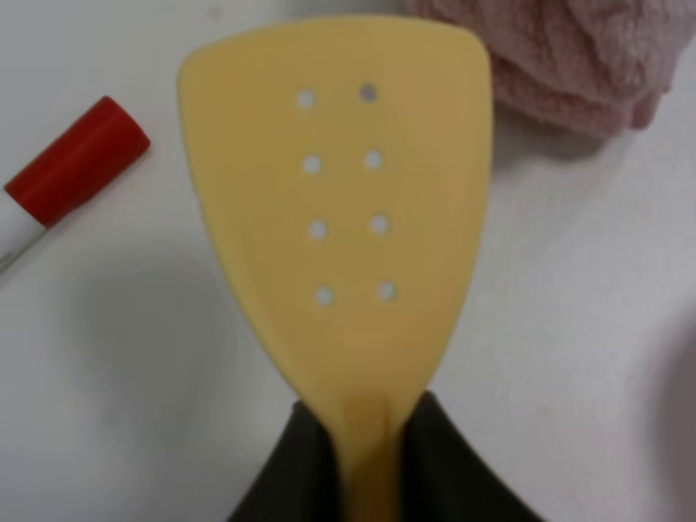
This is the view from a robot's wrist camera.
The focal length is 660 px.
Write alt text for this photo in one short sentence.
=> A yellow spatula with holes is held above a white surface, with a red-capped marker and a pink cloth nearby.
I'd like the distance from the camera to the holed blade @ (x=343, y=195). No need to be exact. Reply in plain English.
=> The distance from the camera to the holed blade @ (x=343, y=195) is 9 centimetres.
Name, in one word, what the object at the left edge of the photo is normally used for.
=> Writing
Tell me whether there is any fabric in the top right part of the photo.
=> Yes, there is.
